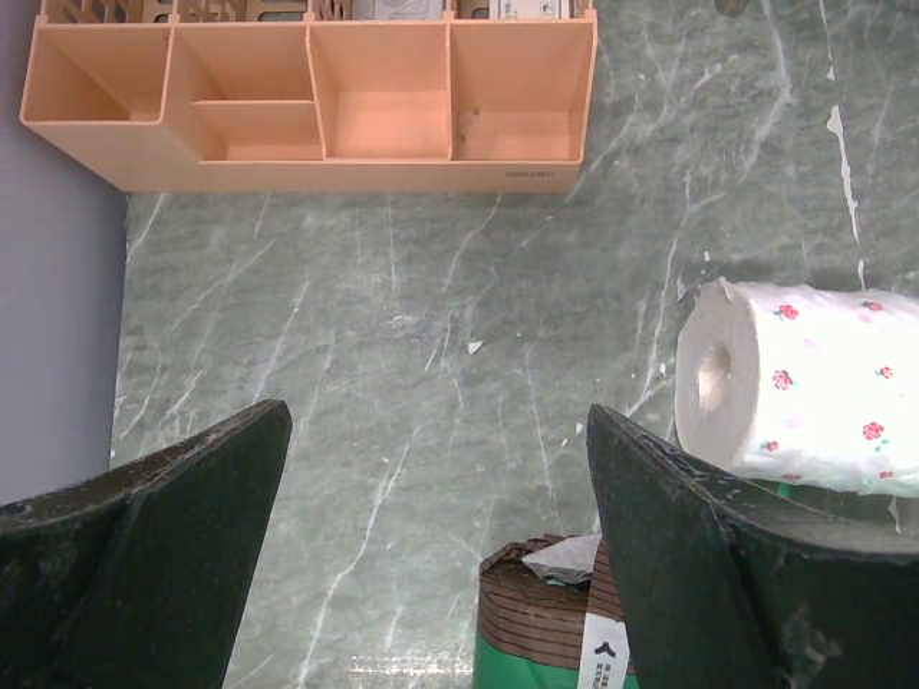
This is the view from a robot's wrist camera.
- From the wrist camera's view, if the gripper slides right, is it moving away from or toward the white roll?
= toward
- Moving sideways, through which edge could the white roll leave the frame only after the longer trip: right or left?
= left
